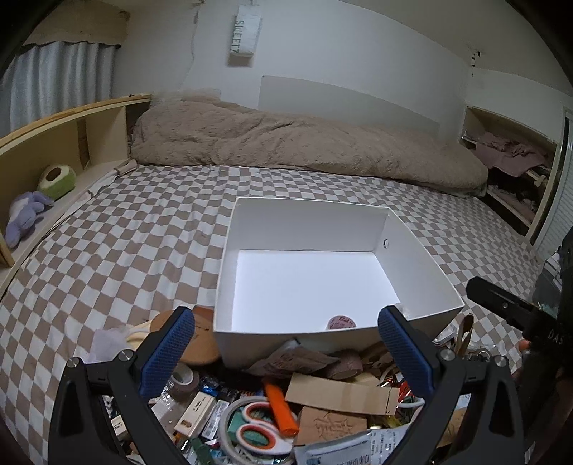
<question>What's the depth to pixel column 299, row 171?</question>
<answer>85.9 centimeters</answer>
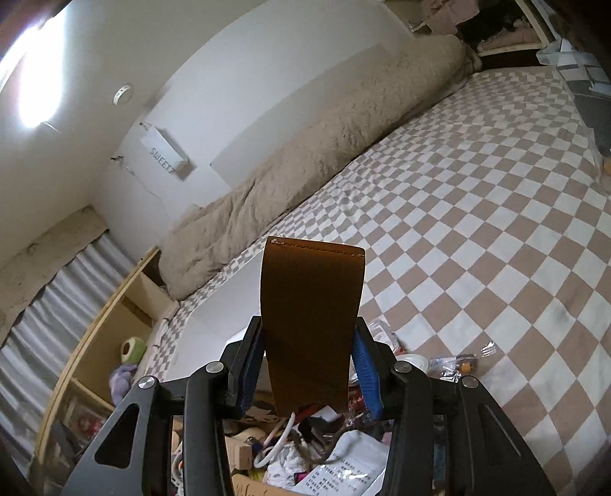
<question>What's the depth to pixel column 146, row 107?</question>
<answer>86.7 centimeters</answer>
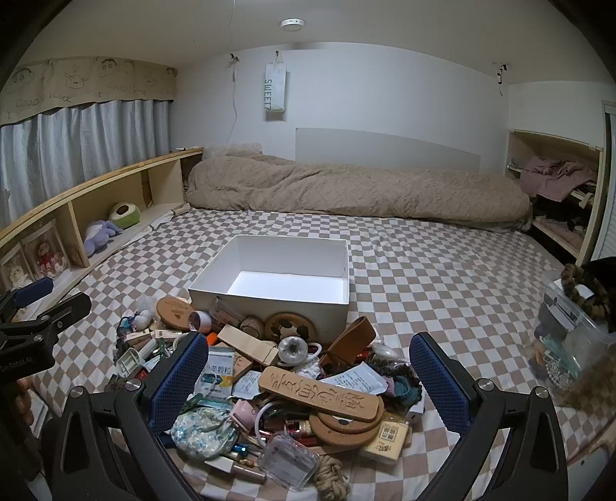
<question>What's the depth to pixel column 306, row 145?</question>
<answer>124.7 centimeters</answer>
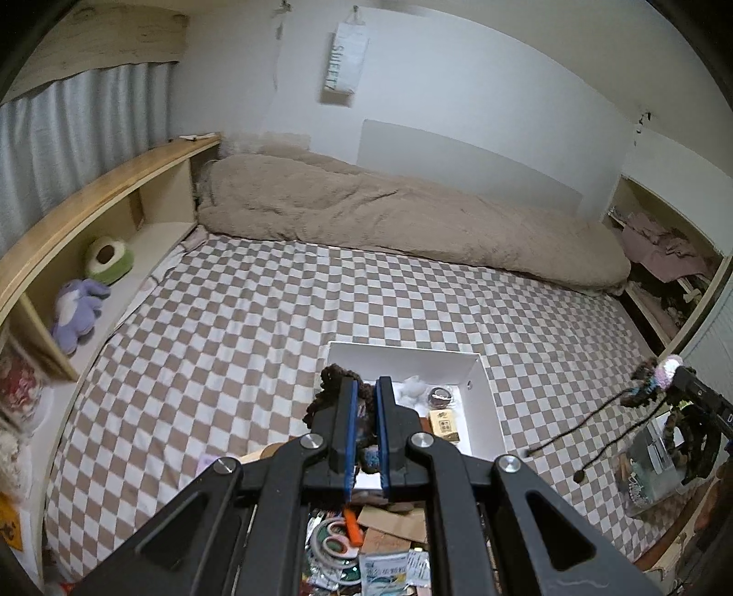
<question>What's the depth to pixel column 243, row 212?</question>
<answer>83.3 centimeters</answer>
